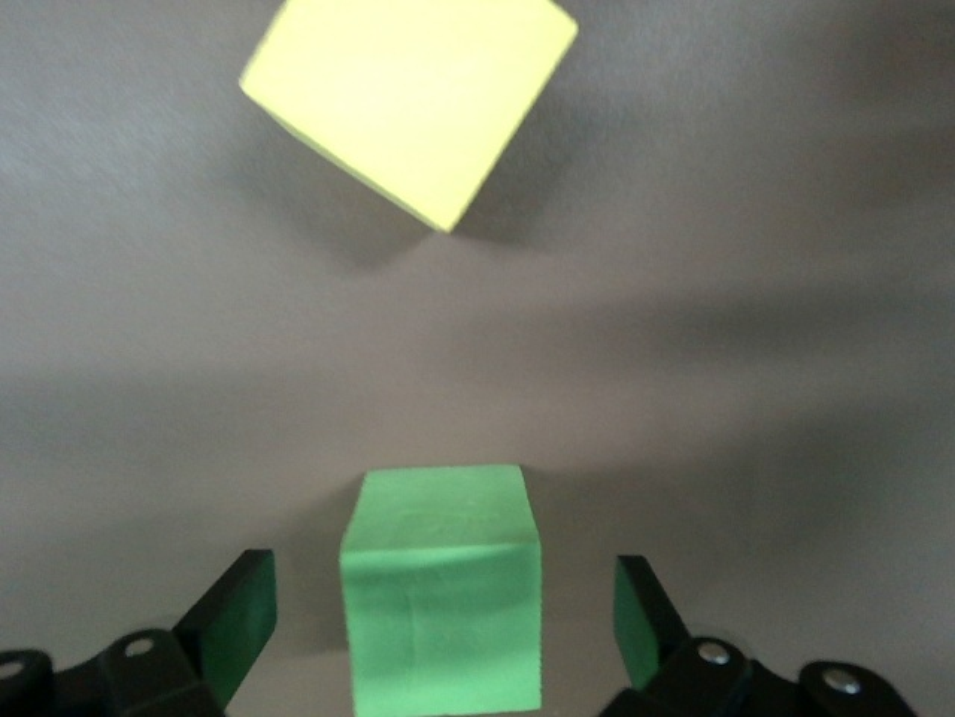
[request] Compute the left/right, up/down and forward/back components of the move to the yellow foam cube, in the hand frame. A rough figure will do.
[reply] left: 7 millimetres, up: 130 millimetres, back: 12 millimetres
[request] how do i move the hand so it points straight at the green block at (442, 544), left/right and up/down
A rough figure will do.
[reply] left: 2 millimetres, up: 6 millimetres
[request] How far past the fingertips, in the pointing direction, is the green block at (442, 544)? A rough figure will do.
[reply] 13 millimetres
